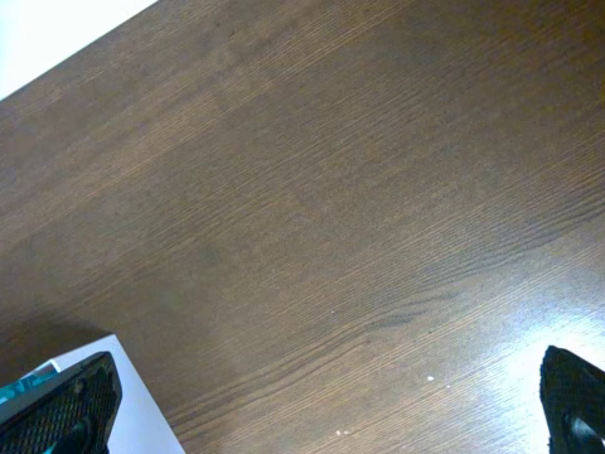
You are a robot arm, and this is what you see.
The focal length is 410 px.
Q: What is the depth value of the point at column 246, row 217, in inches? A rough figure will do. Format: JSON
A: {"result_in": 17}
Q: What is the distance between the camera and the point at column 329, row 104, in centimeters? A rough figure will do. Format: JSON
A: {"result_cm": 42}
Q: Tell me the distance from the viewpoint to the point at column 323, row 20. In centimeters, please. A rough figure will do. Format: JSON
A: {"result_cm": 42}
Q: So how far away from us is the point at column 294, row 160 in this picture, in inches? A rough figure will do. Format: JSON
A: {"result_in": 16}
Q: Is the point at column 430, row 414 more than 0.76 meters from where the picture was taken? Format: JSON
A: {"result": false}
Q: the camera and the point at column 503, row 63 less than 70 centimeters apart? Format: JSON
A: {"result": true}
